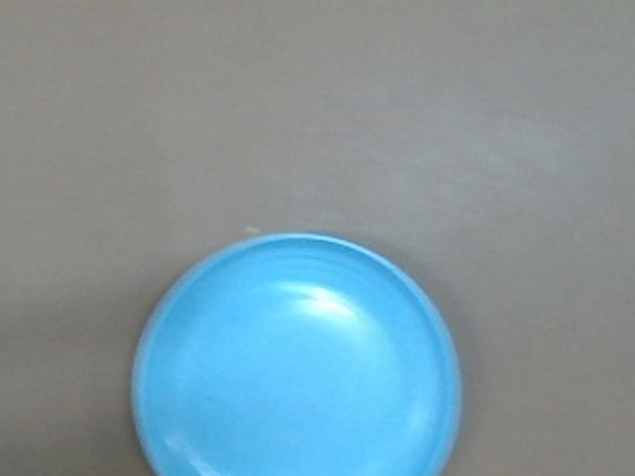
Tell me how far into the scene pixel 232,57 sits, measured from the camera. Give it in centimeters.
About 51.6 cm from the camera.
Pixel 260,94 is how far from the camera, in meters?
0.516 m from the camera.
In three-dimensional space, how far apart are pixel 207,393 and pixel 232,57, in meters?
Somewhere around 0.213 m.
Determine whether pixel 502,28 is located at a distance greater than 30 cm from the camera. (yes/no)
yes
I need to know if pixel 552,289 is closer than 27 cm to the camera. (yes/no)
no
